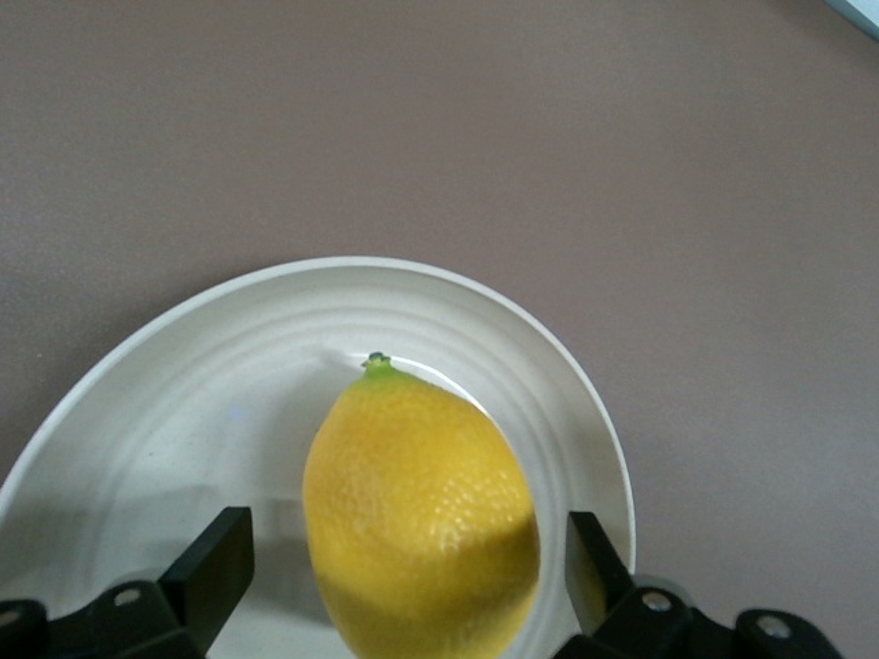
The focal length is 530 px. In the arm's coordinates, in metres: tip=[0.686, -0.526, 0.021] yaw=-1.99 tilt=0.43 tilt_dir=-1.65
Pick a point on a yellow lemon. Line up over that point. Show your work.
Yellow lemon: pixel (419, 508)
Spot straight below the gripper: (410, 536)
Error right in the image ≈ -0.012 m
Error up in the image ≈ 0.020 m
Image right, in the arm's axes = (cos(yaw), sin(yaw)) = (cos(-1.99), sin(-1.99)) = (-0.407, -0.913)
Image up, in the arm's axes = (-sin(yaw), cos(yaw)) = (0.913, -0.407)
Move = error right × image right + error up × image up = -0.012 × (-0.407, -0.913) + 0.020 × (0.913, -0.407) = (0.023, 0.003) m
Goal = tip + move = (0.686, -0.526) + (0.023, 0.003) = (0.709, -0.523) m
Length of the move = √(0.023² + 0.003²) = 0.023 m
Lined up already (within 0.02 m)? 0.023 ≥ 0.02, so no
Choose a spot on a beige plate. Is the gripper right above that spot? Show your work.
Beige plate: pixel (179, 398)
Spot straight below the gripper: (410, 536)
Error right in the image ≈ -0.065 m
Error up in the image ≈ 0.045 m
Image right, in the arm's axes = (cos(yaw), sin(yaw)) = (cos(-1.99), sin(-1.99)) = (-0.407, -0.913)
Image up, in the arm's axes = (-sin(yaw), cos(yaw)) = (0.913, -0.407)
Move = error right × image right + error up × image up = -0.065 × (-0.407, -0.913) + 0.045 × (0.913, -0.407) = (0.068, 0.041) m
Goal = tip + move = (0.686, -0.526) + (0.068, 0.041) = (0.754, -0.485) m
Length of the move = √(0.068² + 0.041²) = 0.079 m
Lined up (within 0.02 m)? 0.079 ≥ 0.02, so no
